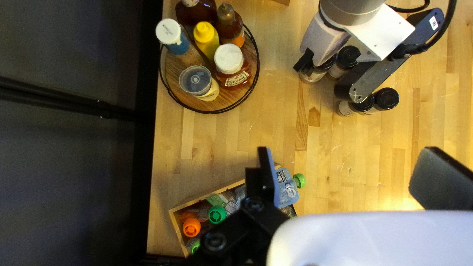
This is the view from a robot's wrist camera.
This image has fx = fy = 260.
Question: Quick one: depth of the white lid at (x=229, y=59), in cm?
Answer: The depth is 47.0 cm.

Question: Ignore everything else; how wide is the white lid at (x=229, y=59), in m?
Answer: About 0.052 m across.

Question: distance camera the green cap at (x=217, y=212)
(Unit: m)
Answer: Its depth is about 0.482 m.

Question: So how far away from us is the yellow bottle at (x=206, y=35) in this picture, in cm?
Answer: 48.2 cm from the camera.

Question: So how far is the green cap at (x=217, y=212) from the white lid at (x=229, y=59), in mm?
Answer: Best guess: 284 mm.

